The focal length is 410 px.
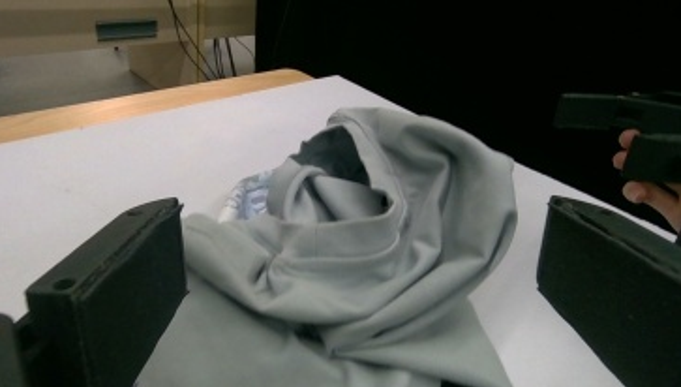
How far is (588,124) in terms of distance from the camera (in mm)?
306

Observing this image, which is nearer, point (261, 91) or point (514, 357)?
point (514, 357)

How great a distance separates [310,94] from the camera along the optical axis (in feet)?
1.937

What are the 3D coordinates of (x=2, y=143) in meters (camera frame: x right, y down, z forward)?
(-0.331, -0.049, 0.379)

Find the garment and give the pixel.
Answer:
(372, 248)

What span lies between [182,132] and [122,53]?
6.344 ft

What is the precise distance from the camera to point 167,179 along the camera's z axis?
14.19 inches

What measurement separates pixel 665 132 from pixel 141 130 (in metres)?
0.448

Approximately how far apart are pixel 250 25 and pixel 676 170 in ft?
5.384

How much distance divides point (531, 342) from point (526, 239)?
127 mm

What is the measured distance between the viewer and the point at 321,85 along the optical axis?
0.634 metres

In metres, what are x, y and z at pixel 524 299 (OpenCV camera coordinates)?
(0.144, 0.083, 0.327)

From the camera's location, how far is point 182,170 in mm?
378

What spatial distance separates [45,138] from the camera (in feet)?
1.221

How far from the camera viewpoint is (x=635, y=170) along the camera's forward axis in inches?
8.81

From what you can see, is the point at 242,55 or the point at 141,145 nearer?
the point at 141,145

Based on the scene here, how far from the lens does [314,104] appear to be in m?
0.568

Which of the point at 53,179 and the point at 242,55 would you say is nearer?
the point at 53,179
